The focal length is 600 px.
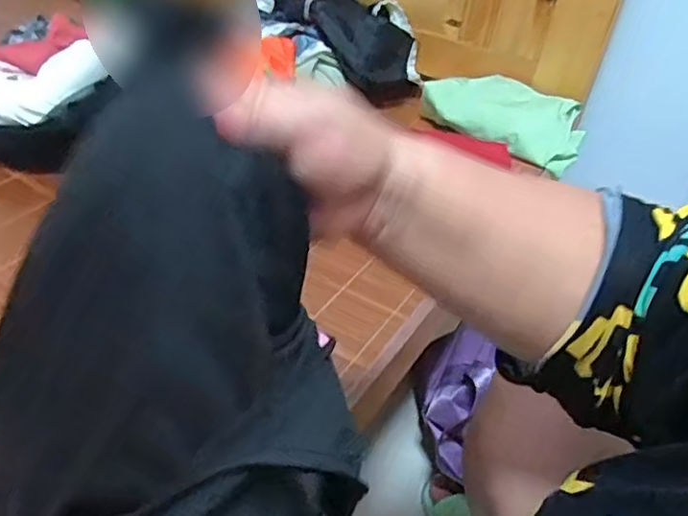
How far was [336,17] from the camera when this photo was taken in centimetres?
87.7

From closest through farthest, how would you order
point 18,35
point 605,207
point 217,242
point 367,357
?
1. point 217,242
2. point 605,207
3. point 367,357
4. point 18,35

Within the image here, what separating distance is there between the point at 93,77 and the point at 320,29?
357 millimetres

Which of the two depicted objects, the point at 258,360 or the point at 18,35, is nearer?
the point at 258,360

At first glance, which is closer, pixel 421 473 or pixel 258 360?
pixel 258 360

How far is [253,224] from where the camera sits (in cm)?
25.0

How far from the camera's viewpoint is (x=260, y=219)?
252mm

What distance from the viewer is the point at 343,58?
2.943 ft

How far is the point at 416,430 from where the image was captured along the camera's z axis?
0.962 metres

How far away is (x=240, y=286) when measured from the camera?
0.842 ft

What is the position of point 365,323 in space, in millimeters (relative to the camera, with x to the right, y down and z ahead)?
(20, 65, 592)

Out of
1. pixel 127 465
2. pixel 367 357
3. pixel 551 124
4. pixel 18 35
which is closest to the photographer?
pixel 127 465

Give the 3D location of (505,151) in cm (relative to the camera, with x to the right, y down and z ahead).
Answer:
(21.9, -14.6, 83.5)

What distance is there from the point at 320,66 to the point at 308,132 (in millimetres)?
673

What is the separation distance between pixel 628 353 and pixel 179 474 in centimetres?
24.0

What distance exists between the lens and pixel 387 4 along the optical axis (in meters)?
1.022

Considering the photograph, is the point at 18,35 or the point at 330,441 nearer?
the point at 330,441

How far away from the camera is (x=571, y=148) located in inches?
32.85

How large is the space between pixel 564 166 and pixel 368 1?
464 mm

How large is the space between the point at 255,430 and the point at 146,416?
2.01 inches

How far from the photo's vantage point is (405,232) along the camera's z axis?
31.1 cm

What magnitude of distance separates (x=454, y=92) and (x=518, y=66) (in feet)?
0.465

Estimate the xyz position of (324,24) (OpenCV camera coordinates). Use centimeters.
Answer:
(-2.9, -34.6, 89.0)
